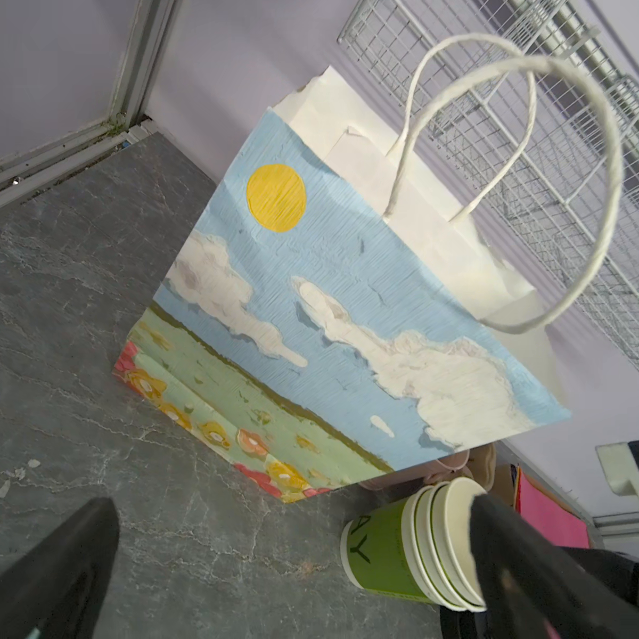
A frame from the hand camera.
the paper bag @ 321,333 fingertip range - 12 cm
